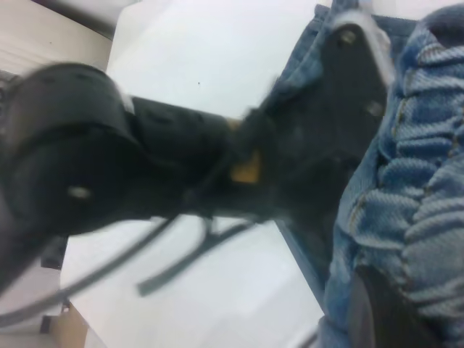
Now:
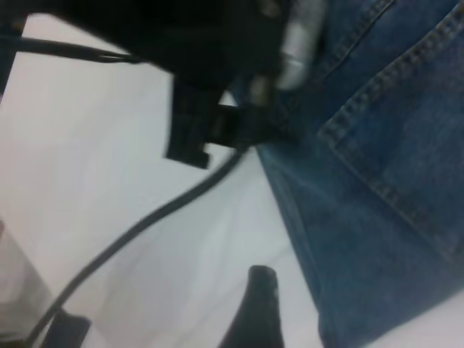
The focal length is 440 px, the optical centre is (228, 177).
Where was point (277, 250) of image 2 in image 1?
[287, 276]
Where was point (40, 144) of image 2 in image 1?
[105, 240]
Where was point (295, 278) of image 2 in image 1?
[303, 294]
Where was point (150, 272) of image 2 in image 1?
[196, 324]
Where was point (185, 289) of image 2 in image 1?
[225, 331]
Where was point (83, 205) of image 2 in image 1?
[140, 282]
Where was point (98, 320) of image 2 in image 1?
out of view
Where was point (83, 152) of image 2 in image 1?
[137, 238]
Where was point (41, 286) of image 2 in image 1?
out of view
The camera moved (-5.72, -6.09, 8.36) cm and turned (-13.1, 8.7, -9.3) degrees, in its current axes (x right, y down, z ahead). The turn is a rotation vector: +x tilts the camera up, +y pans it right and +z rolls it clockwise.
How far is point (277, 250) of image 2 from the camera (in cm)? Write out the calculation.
In image 1: (287, 276)
Lens distortion: small
Without the rotation = (287, 276) rotated by (13.1, -8.7, 9.3) degrees = (211, 176)
Shift in y = 176 - 250 = -74 px
Pixels from centre = 176 - 177 = -1 px
Depth = (focal length * move down - pixels from centre * move ahead) / shift = (440 * (-6.09) - (-1) * 8.36) / (-74) = (-2679.6 - (-8.36)) / (-74) = -2671.24 / (-74) = 36.1 cm
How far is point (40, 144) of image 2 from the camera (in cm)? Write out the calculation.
In image 1: (105, 240)
Lens distortion: small
Without the rotation = (105, 240) rotated by (13.1, -8.7, 9.3) degrees = (29, 112)
Shift in y = 112 - 144 = -32 px
Pixels from centre = 112 - 177 = -65 px
Depth = (focal length * move down - pixels from centre * move ahead) / shift = (440 * (-6.09) - (-65) * 8.36) / (-32) = (-2679.6 - (-543.4)) / (-32) = -2136.2 / (-32) = 66.8 cm
